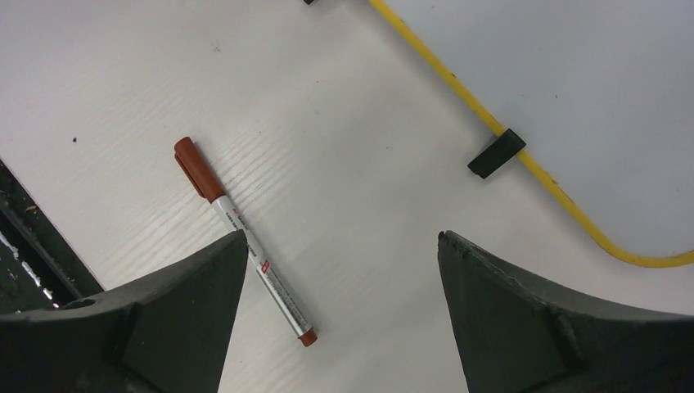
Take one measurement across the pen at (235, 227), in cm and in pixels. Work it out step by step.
Physical span ≈ 13.9 cm
Opposite edges: (178, 141), (312, 342)
Span in pixels = sqrt((312 - 178)^2 + (342 - 141)^2) = 242 px
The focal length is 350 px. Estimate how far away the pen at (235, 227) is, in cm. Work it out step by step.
Depth = focal length * physical span / span in pixels = 350 * 13.9 / 242 = 20.1 cm
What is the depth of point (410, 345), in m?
0.209
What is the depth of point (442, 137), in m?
0.226
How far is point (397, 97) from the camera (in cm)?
22.7
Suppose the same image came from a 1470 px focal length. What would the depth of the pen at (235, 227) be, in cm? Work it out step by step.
Depth = focal length * physical span / span in pixels = 1470 * 13.9 / 242 = 84.4 cm
